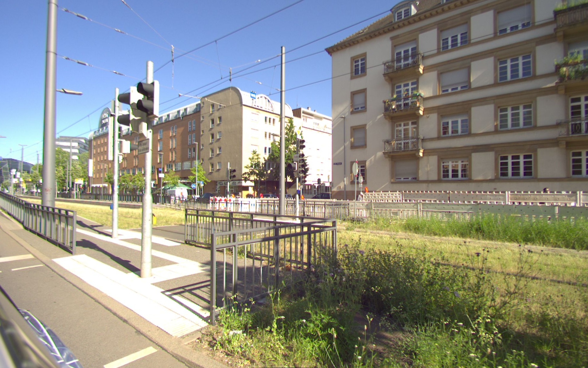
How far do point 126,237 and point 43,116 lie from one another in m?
4.50

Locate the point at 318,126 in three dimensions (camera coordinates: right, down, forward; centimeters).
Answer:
(646, -1227, 6892)

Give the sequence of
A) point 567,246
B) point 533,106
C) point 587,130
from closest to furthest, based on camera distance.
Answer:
point 567,246 < point 587,130 < point 533,106

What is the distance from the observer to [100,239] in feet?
29.1

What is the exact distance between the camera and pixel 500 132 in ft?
66.9

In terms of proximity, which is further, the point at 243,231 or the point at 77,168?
the point at 77,168

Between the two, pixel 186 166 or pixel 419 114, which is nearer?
pixel 419 114

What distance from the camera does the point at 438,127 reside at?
75.5 feet

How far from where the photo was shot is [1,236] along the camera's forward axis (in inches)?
373

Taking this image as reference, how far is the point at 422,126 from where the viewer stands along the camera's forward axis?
23802mm

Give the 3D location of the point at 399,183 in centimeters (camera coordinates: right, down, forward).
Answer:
(900, 7, 2495)

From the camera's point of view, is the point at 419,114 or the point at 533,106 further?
the point at 419,114

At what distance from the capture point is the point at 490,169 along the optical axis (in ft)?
68.0

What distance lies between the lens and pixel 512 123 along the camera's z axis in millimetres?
20421

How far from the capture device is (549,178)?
18.6m

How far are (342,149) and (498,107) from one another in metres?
12.3

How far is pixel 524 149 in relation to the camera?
19.5m

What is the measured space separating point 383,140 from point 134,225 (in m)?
20.1

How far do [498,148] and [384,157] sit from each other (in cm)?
796

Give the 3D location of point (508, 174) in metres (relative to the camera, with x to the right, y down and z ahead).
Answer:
(17.42, -0.65, 24.29)

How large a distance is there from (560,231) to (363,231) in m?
5.69

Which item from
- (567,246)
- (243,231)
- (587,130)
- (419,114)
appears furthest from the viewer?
(419,114)

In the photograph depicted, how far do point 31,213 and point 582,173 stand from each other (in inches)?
1235
